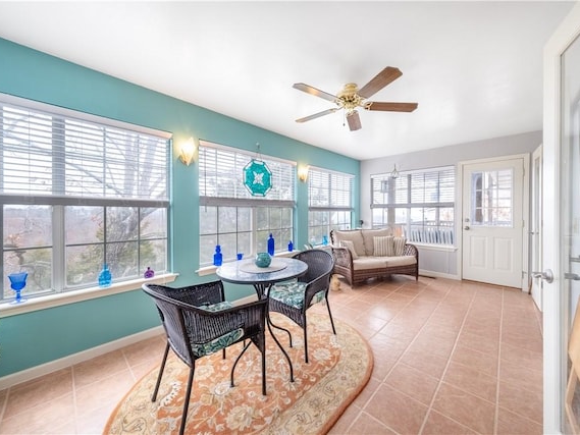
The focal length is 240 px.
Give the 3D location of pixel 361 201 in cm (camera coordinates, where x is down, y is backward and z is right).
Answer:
(-38, -547, 168)

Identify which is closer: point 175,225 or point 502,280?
point 175,225

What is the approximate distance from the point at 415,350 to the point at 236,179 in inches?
109

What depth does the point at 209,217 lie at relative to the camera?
2.95 metres

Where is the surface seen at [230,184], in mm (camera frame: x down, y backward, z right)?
(-433, -3144, -780)

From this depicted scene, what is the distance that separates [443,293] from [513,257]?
53.9 inches

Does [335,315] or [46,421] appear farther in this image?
[335,315]

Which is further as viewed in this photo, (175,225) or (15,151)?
(175,225)

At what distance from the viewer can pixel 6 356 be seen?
1765 millimetres

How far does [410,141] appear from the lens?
4.01 metres

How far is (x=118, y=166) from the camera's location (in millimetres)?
2282

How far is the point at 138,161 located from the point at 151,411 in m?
2.09

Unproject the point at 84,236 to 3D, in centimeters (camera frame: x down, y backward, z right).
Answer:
(17, -213, -181)

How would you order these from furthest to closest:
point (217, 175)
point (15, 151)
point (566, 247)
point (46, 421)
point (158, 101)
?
point (217, 175) → point (158, 101) → point (15, 151) → point (46, 421) → point (566, 247)

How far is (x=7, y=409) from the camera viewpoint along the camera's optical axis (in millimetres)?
1570

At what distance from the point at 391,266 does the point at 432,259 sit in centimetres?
118

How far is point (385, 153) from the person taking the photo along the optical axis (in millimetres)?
4841

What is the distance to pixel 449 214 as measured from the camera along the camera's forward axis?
4373 mm

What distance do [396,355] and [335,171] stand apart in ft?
11.5

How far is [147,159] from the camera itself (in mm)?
2455

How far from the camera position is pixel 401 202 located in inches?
195

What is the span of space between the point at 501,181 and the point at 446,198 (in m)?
0.81

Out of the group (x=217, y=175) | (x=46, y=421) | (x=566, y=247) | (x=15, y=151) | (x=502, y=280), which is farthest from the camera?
(x=502, y=280)
